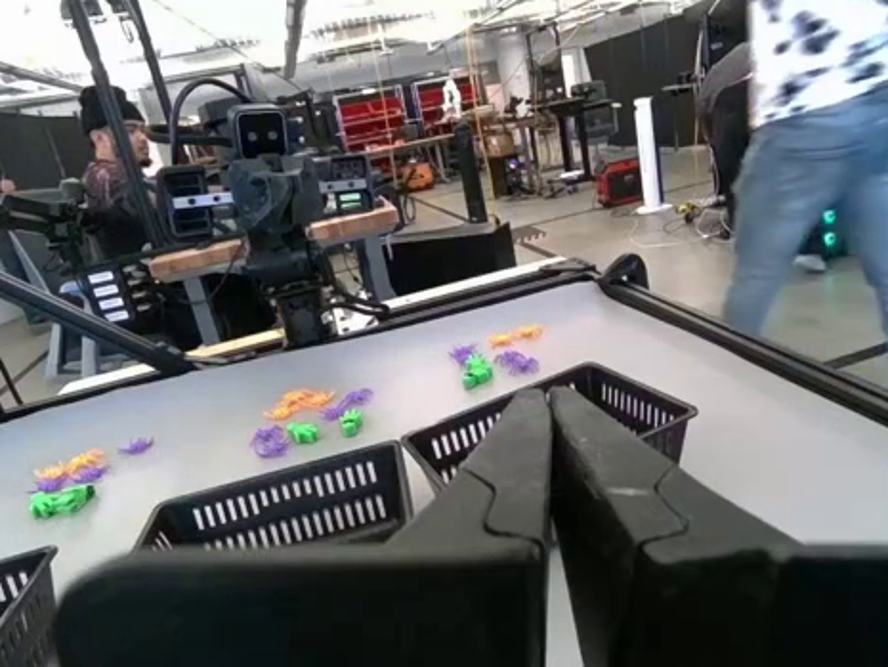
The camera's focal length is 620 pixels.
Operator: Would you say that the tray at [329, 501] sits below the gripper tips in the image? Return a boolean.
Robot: true
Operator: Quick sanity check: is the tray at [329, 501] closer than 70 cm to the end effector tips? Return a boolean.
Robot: true
